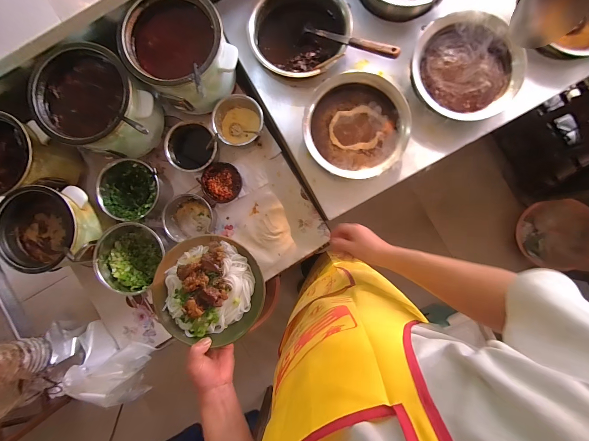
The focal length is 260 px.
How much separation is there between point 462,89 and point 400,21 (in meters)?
0.265

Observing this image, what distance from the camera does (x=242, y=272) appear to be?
1.604ft

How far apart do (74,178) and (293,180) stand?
635 millimetres

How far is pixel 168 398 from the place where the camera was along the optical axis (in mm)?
1768

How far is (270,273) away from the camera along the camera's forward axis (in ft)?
2.479

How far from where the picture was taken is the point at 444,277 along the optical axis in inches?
16.86

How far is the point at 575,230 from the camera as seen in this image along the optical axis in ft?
4.214

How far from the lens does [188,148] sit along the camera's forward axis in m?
0.886

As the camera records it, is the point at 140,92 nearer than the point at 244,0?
Yes

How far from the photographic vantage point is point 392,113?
0.662 metres

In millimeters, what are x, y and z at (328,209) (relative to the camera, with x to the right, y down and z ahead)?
(89, -28, 689)

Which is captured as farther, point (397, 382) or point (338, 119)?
point (338, 119)

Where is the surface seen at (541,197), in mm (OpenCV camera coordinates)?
(1257, -117, 1345)

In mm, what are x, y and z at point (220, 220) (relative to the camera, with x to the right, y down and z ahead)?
(-215, 1, 771)

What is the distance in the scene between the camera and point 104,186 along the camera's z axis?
713 millimetres

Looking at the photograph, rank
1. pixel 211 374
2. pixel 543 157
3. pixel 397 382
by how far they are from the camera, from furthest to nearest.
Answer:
pixel 543 157, pixel 211 374, pixel 397 382

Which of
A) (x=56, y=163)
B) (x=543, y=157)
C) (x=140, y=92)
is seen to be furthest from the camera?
(x=543, y=157)

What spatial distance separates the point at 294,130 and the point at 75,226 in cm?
58.6

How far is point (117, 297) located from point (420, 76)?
1.044 meters

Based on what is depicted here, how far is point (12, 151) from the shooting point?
2.289 ft

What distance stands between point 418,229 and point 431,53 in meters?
0.973

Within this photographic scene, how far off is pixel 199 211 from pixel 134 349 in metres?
0.421

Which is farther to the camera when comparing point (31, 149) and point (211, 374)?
point (31, 149)
